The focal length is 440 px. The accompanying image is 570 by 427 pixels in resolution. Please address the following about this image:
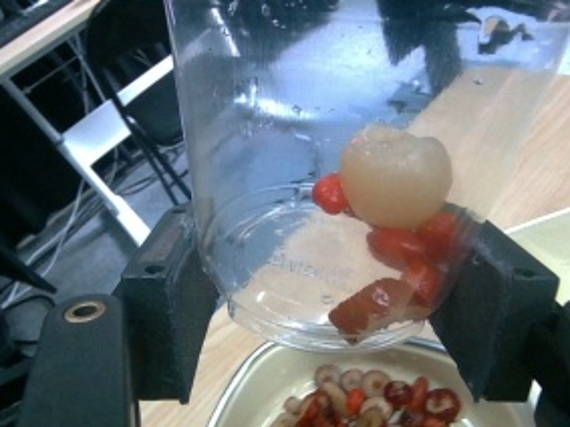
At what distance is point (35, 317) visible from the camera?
1.525m

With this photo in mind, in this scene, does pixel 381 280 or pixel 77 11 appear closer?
pixel 381 280

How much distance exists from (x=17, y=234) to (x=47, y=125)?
2.194 ft

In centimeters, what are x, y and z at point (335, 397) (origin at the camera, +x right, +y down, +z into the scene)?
(2.5, 9.0, 21.3)

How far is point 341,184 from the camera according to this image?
6.7 centimetres

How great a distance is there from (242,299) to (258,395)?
0.165m

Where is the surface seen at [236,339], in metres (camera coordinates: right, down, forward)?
(-0.045, 0.117, 0.403)

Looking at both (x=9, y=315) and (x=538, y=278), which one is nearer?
(x=538, y=278)

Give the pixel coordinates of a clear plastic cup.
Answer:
(335, 160)

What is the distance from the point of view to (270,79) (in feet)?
0.198

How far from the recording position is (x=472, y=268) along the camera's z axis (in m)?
0.084

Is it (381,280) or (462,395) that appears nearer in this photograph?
(381,280)

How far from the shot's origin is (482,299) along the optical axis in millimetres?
81

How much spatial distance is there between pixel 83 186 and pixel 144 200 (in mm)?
360

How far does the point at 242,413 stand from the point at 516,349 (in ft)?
0.571

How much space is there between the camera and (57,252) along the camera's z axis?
1752mm

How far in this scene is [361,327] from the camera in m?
0.081

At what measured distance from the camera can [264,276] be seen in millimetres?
78
